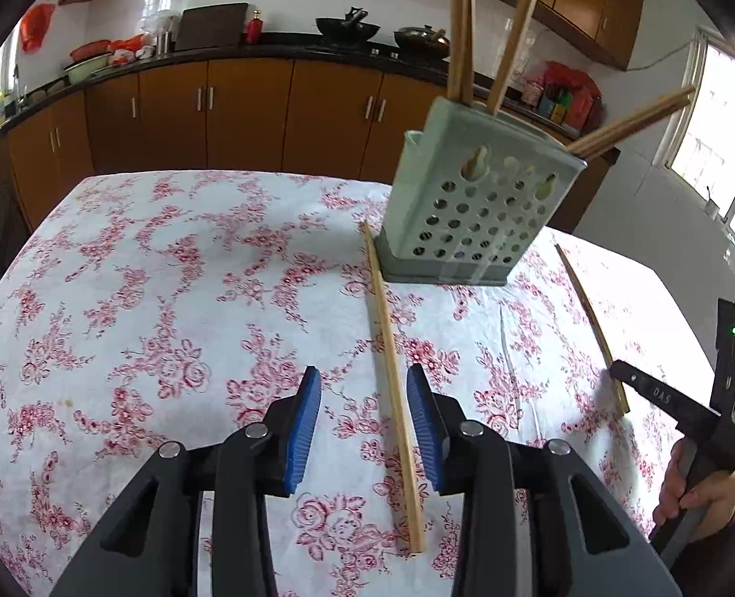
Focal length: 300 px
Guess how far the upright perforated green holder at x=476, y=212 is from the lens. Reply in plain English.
From the lens, the upright perforated green holder at x=476, y=212 is about 19.2 cm away.
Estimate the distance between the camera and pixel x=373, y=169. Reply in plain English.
The distance between the camera and pixel x=373, y=169 comes out to 130.9 cm.
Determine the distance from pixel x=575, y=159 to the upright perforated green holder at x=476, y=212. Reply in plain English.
The upright perforated green holder at x=476, y=212 lies at a distance from pixel x=575, y=159 of about 8.9 cm.
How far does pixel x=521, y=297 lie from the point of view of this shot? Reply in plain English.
Pixel x=521, y=297 has a depth from the camera of 25.6 cm.
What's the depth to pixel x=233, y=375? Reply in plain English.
The estimated depth of pixel x=233, y=375 from the camera is 14.9 cm.
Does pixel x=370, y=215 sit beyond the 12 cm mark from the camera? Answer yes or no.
yes
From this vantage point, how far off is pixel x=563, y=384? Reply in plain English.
The depth at pixel x=563, y=384 is 19.5 cm.
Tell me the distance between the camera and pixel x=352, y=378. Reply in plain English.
Pixel x=352, y=378 appears at a camera distance of 16.6 cm.
